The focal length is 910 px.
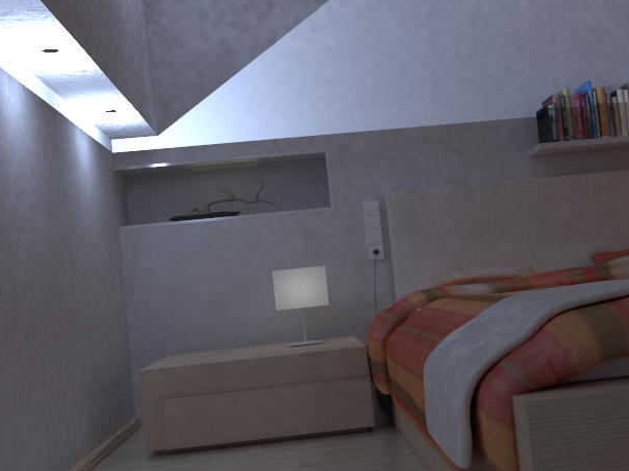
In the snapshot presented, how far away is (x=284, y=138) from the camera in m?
4.46

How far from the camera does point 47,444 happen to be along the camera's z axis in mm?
2851

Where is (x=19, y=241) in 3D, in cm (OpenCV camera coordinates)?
(-87, 2, 277)

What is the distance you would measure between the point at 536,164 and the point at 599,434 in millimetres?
3231

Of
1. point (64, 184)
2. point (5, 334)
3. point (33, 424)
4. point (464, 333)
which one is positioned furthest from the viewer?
point (64, 184)

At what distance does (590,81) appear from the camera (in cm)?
431

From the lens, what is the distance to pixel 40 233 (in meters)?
3.02

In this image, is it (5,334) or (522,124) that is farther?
(522,124)

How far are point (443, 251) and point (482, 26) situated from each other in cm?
115

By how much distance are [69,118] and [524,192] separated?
6.95ft

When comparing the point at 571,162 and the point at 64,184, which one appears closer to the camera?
the point at 64,184

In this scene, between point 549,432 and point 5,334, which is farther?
point 5,334

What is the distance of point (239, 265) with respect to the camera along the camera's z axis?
4421mm

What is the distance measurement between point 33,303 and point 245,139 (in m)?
1.82

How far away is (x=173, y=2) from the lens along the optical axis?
4.49 meters

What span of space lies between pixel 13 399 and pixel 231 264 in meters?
1.93

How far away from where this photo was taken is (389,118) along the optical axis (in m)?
4.48

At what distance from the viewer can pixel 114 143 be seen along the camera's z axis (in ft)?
14.6

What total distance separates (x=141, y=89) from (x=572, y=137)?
2.01 m

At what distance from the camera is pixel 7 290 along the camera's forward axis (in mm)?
2615

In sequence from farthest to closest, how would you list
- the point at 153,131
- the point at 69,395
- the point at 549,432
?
the point at 153,131 → the point at 69,395 → the point at 549,432

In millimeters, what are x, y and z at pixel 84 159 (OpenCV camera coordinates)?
(-935, -309, 3805)

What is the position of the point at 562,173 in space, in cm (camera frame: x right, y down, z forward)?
(124, -31, 449)
